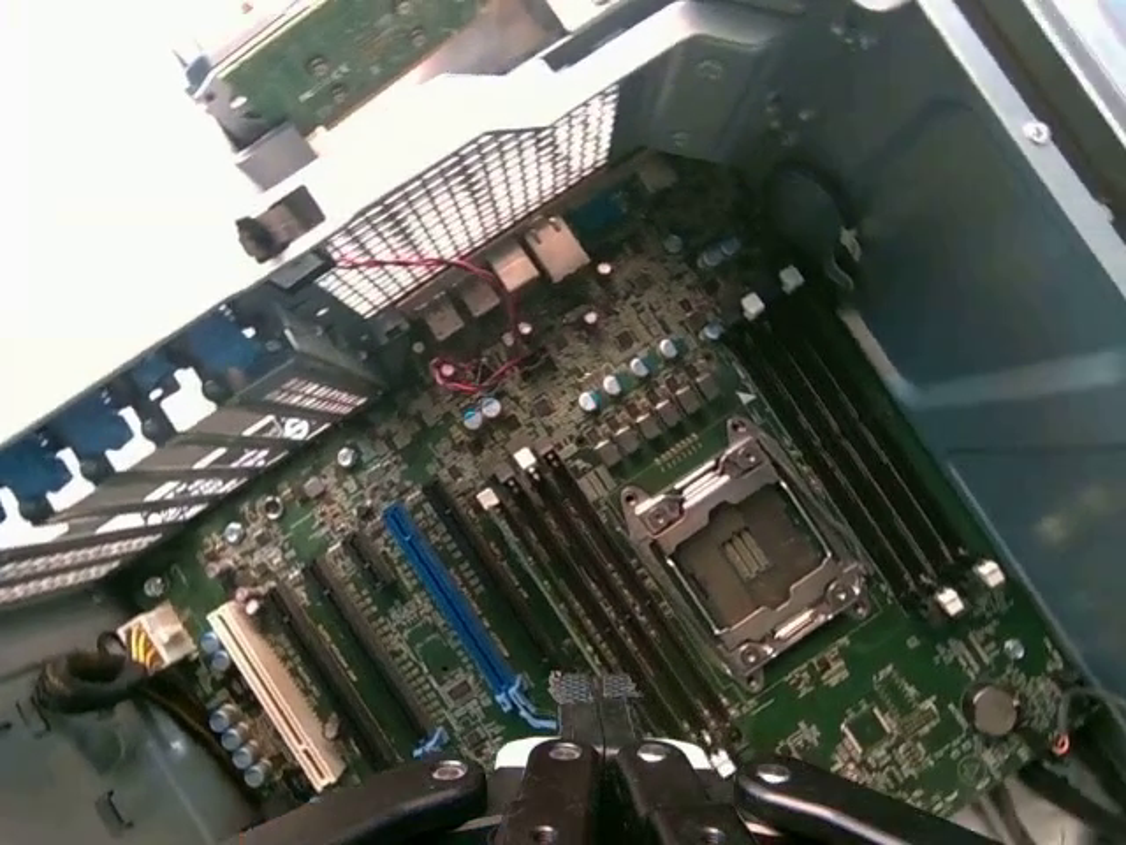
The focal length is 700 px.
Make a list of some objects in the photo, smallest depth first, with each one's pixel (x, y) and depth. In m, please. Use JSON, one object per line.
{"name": "black cable", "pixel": [94, 680], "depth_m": 0.247}
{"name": "green circuit board", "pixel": [317, 62], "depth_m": 0.270}
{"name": "black cable", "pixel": [108, 641], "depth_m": 0.283}
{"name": "green computer motherboard", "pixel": [739, 523], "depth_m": 0.300}
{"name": "black cable", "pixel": [1038, 778], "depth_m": 0.307}

